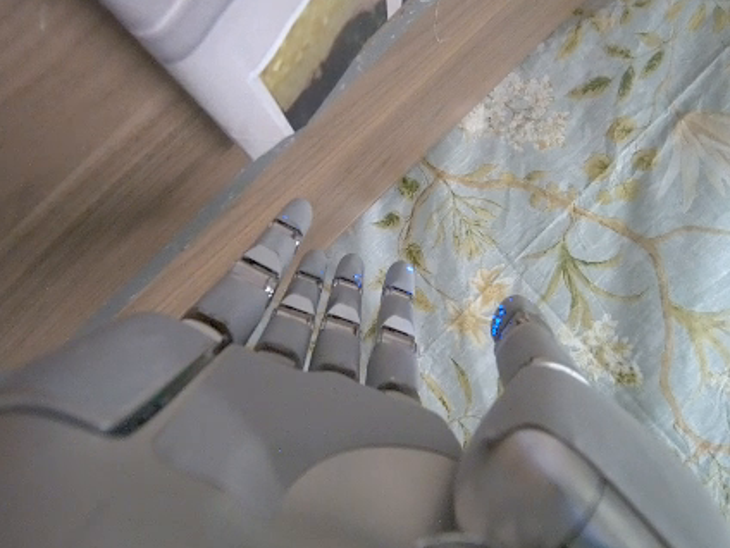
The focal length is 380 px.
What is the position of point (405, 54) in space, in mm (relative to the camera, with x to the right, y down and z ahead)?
(30, -147, 281)

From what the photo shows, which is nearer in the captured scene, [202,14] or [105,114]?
[202,14]

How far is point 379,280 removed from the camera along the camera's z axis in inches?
20.29

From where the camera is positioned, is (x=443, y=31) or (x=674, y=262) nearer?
(x=443, y=31)

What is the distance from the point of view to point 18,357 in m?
0.22

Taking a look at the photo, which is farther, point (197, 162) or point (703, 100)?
point (703, 100)

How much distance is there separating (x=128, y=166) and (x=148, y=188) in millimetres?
19

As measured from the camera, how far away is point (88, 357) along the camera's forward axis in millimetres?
62

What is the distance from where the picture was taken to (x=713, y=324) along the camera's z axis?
44.6cm

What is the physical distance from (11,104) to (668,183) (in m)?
0.59

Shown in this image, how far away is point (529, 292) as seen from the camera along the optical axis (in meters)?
0.49

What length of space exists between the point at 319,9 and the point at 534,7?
0.33 meters

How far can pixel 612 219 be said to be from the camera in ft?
1.56

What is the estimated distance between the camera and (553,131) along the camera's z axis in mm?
496

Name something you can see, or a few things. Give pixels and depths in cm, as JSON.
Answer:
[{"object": "cloth", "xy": [641, 236], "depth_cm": 46.7}]

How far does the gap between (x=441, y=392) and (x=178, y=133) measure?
0.42 metres

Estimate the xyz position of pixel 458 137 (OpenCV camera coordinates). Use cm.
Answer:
(12.6, -16.9, 51.4)

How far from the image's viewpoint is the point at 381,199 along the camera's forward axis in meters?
0.52
